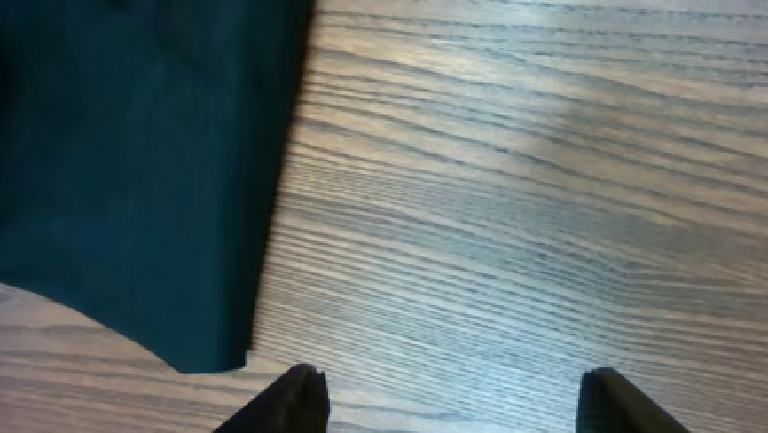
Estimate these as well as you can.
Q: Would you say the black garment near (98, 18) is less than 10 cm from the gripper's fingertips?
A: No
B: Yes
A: A
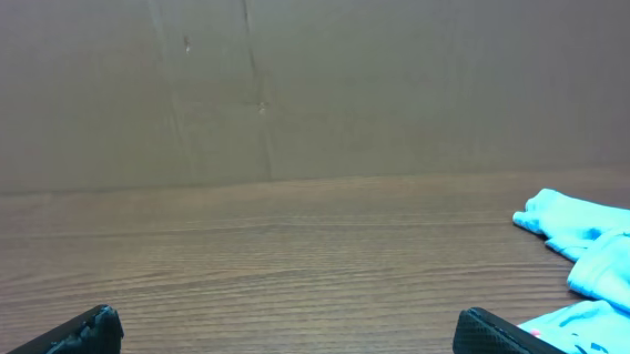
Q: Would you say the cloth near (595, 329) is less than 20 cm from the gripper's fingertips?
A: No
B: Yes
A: A
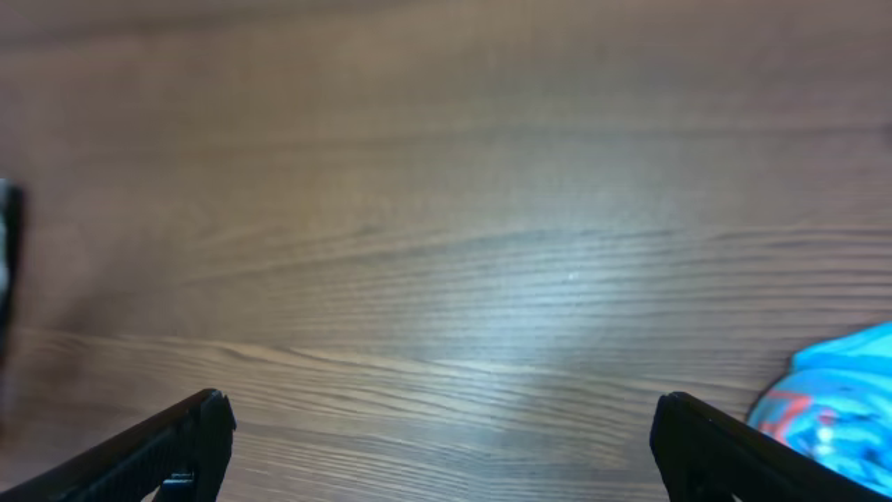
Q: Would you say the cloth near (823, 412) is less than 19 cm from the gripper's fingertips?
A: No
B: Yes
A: A
